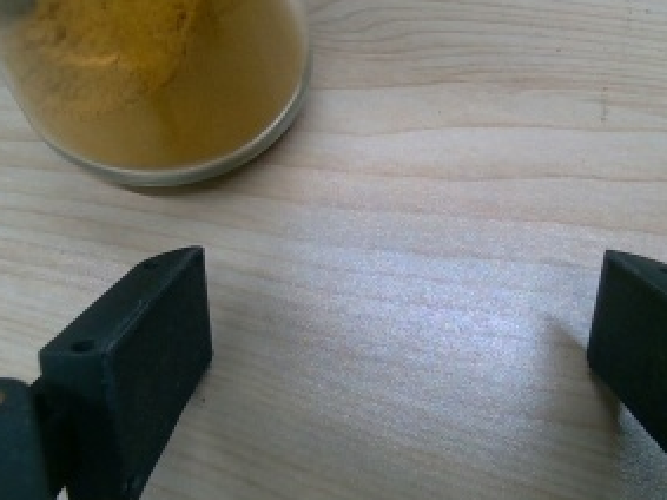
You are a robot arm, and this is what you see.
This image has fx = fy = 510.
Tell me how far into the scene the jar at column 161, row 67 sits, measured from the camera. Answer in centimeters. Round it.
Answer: 13
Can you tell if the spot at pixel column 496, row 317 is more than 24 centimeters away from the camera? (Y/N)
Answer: N.
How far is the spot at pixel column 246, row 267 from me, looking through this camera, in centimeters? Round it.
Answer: 15
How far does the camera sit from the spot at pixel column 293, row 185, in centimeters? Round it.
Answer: 16
